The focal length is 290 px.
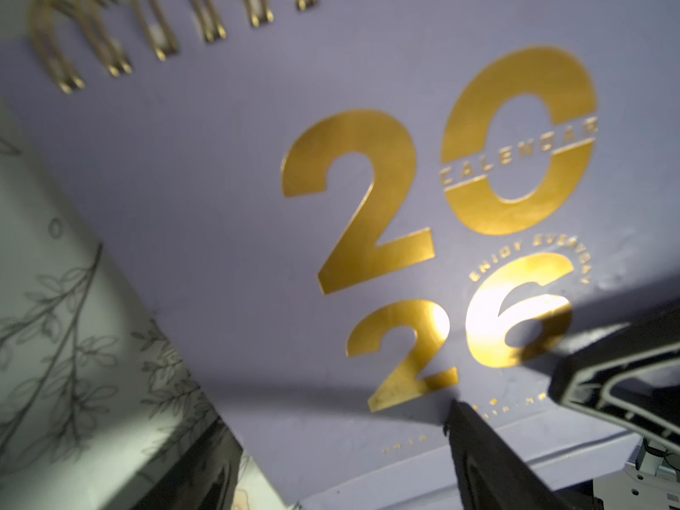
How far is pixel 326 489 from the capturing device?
0.107m

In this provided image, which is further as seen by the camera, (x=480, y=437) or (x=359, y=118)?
(x=480, y=437)

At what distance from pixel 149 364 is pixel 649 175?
0.423ft

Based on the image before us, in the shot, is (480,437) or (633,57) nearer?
(633,57)

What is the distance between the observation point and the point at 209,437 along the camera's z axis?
79mm

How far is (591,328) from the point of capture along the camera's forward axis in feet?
0.275

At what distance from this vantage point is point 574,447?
0.114 metres

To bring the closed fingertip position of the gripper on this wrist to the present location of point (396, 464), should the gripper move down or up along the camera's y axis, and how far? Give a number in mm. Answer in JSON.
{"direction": "down", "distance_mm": 22}

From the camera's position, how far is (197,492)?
0.233ft

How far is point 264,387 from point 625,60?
4.06 inches

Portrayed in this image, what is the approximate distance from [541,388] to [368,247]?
0.262 ft

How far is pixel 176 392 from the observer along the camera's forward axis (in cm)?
8.6

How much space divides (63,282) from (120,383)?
0.090 ft

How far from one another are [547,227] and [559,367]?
0.158ft

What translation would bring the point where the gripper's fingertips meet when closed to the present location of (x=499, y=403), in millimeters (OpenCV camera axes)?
(52, -3, 0)

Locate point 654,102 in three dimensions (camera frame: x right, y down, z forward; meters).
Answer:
(0.061, -0.028, 0.054)

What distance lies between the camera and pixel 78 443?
0.227 feet

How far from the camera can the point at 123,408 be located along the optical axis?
0.249 feet

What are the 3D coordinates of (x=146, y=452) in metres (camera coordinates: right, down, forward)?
(-0.054, 0.051, 0.081)

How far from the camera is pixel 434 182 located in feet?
0.189

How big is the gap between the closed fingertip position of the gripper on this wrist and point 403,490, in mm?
49

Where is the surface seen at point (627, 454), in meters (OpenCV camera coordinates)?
(0.123, 0.080, 0.120)

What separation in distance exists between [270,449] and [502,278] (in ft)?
0.278

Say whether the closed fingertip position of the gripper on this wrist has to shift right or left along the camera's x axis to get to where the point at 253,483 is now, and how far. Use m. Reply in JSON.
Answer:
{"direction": "left", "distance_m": 0.034}
